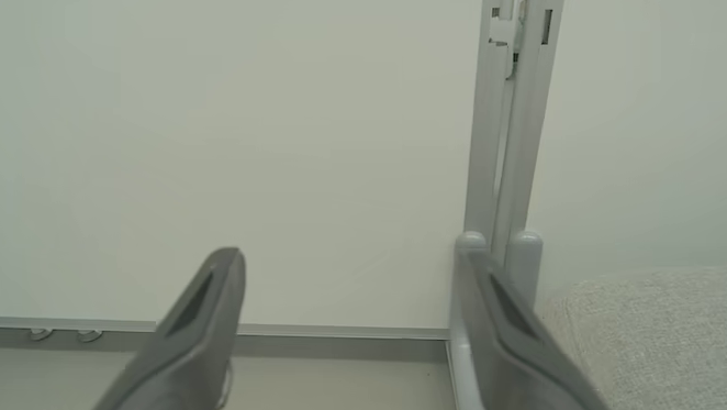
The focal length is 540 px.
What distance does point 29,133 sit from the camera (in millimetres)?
656

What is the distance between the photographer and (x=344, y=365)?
807 mm

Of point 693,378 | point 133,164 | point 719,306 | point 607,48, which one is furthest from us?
point 133,164

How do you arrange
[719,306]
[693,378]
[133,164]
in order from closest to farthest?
[693,378] < [719,306] < [133,164]

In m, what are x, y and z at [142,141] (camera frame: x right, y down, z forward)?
(-0.276, -0.079, 0.657)

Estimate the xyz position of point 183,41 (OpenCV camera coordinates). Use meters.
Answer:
(-0.204, -0.186, 0.604)

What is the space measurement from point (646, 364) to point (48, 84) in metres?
0.67

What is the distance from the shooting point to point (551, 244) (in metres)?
0.70

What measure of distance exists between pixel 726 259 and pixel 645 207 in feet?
0.44

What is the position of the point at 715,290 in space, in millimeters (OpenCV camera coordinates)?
(244, 60, 384)

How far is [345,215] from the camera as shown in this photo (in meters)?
0.69

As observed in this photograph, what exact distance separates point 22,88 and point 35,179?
122 millimetres

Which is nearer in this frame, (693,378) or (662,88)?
(693,378)

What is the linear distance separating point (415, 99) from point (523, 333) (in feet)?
1.83

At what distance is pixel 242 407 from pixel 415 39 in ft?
1.75

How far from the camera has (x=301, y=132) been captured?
25.52 inches

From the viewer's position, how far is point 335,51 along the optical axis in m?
0.61

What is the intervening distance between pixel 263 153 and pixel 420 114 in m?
0.20

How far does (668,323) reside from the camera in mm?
359

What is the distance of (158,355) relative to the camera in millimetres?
82

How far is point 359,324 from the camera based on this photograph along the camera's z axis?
2.519 ft

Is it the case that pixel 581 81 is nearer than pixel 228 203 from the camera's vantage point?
Yes
